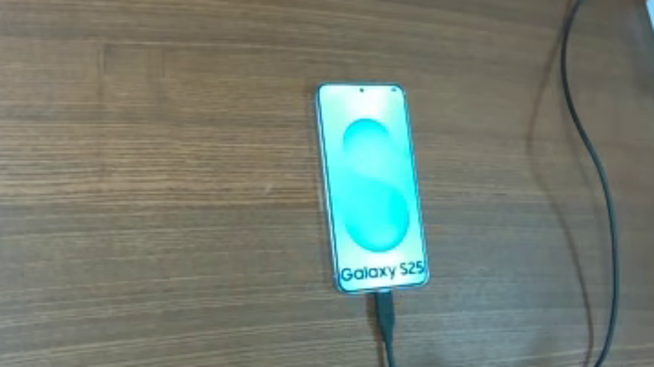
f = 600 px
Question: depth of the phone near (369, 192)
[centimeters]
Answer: 41.5 cm.

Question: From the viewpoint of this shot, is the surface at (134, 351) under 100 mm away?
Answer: No.

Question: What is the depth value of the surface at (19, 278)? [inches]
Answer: 12.7 in.

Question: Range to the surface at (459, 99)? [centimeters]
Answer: 47.4 cm.

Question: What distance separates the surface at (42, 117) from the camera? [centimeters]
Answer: 34.6 cm.

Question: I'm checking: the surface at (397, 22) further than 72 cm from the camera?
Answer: No.

